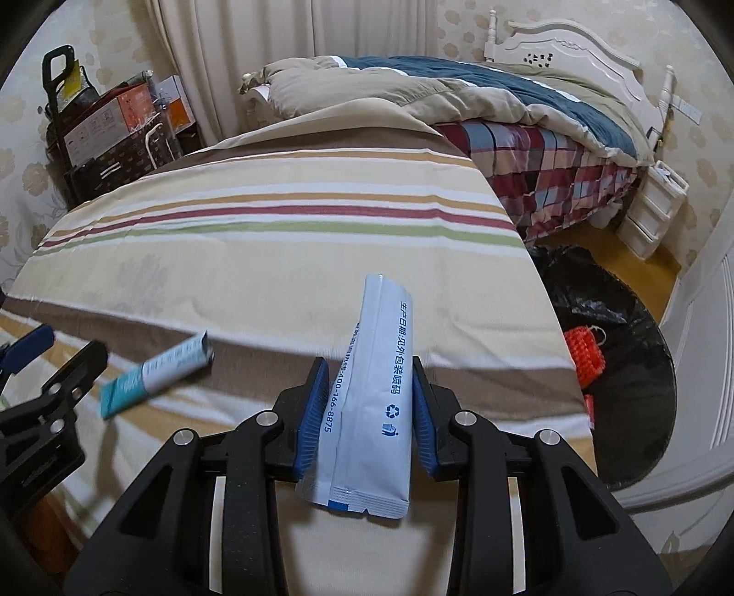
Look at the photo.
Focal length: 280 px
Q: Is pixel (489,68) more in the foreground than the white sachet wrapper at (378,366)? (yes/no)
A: no
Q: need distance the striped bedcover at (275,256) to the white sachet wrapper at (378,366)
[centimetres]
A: around 11.4 centimetres
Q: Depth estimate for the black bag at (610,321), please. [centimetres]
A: around 25.8 centimetres
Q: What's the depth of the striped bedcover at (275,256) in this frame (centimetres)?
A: around 17.7 centimetres
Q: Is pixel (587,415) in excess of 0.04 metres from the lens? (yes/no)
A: yes
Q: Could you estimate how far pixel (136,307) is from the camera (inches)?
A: around 6.0 inches
